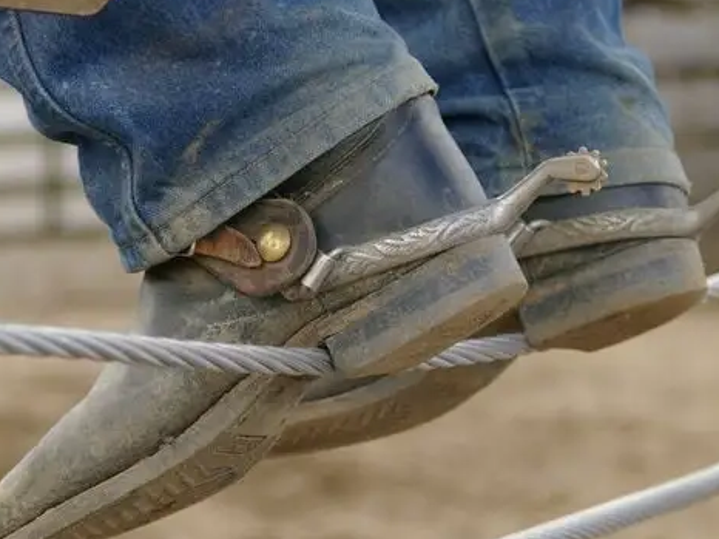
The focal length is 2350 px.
(1) Could you tell me whether the leather tab near (246, 237) would fit into a gap 7cm wide? Write 1 for yes and 0 for no.
Solution: 1
(2) What's the spatial distance between the leather tab near (246, 237) and the dusty jeans cuff near (269, 159)?
Solution: Estimated: 4.1cm.
(3) How long is the boot heel near (429, 309) in actual size?
Solution: Best guess, 9.2cm.
